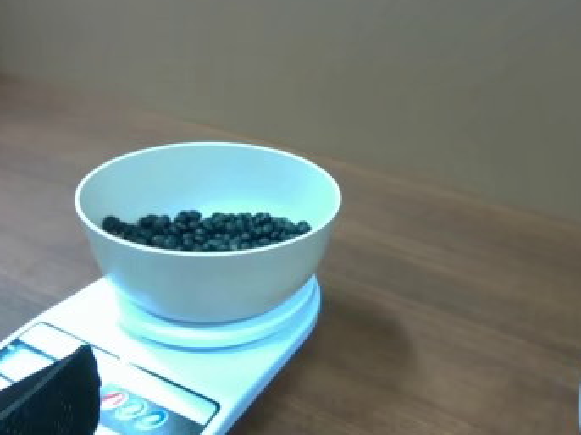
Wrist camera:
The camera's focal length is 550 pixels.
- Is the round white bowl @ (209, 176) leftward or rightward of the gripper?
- left
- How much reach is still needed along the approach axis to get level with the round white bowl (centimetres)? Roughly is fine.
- 32 cm
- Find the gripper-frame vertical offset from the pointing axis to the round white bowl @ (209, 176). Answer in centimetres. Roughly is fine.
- down: 10 cm
